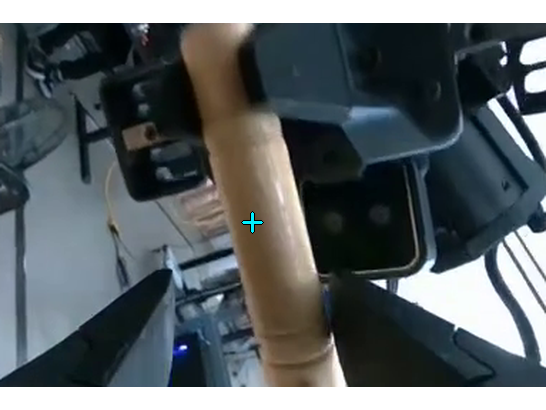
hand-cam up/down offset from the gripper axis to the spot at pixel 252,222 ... up: 20 mm
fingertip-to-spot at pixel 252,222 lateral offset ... left: 3 mm
